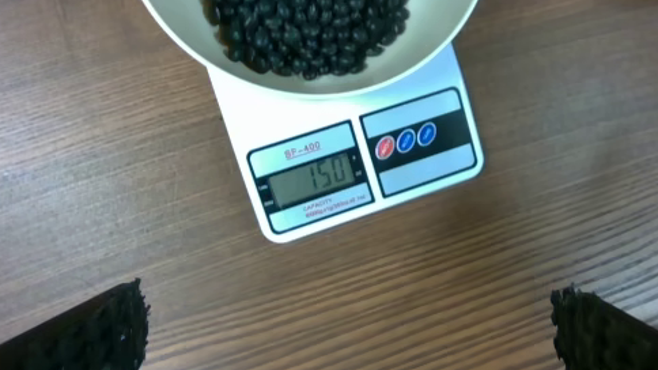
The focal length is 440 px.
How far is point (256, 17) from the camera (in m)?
0.24
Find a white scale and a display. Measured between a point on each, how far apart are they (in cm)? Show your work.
White scale: at (340, 158), depth ≈ 27.9 cm
Display: at (313, 180), depth ≈ 27.8 cm
Offset in the image plane ≈ 2.2 cm
Depth offset = 27.9 - 27.8 = 0.1 cm
Straight-line distance = √(offset in the image plane² + depth offset²) = √(2.2² + 0.1²) = 2.2 cm
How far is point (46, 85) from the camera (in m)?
0.28
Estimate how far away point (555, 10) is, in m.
0.32
